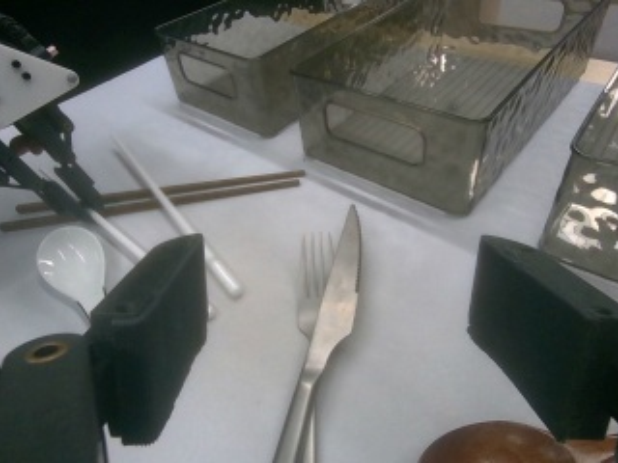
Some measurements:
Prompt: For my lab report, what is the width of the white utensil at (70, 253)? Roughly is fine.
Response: 4 cm

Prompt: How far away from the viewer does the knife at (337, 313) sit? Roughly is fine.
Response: 23 cm

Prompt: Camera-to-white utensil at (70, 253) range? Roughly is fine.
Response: 29 cm

